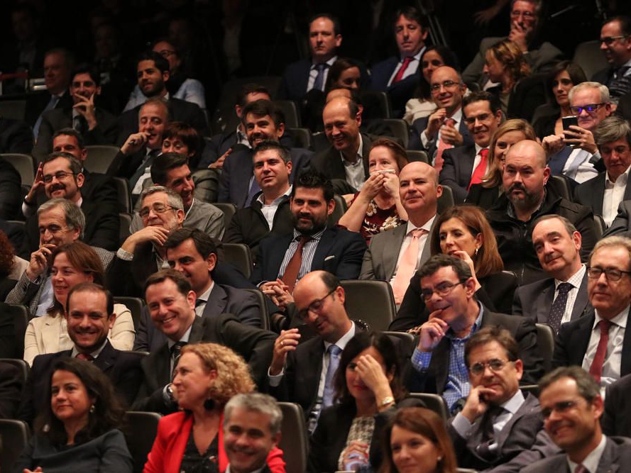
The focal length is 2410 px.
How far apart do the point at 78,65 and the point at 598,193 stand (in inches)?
249

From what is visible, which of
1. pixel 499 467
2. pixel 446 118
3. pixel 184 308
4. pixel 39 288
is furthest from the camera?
pixel 446 118

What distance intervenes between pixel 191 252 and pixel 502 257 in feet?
4.18

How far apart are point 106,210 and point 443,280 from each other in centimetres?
358

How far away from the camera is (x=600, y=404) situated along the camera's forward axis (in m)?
6.48

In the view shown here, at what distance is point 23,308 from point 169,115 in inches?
158

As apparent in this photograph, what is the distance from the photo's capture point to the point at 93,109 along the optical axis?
14.4 metres

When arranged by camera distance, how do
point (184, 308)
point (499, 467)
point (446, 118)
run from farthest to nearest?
point (446, 118) → point (184, 308) → point (499, 467)

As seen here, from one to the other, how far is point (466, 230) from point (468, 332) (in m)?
0.99

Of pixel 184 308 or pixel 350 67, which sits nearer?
pixel 184 308

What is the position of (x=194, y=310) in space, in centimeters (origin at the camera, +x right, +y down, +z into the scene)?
(-44, 27, 875)

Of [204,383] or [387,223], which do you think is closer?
[204,383]

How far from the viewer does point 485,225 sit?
901cm

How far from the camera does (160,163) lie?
11.3 metres

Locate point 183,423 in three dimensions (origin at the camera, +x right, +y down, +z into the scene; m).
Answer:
(-0.41, 0.59, 7.54)

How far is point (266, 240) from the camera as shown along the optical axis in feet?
34.1

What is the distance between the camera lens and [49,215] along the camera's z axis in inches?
412

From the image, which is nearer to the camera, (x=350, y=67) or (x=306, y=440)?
(x=306, y=440)

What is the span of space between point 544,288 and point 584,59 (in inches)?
207

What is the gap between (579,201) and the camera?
10463mm

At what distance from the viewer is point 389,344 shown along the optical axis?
7456mm

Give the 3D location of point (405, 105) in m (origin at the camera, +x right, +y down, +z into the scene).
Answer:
(0.52, -0.76, 14.04)

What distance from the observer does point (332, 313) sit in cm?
823
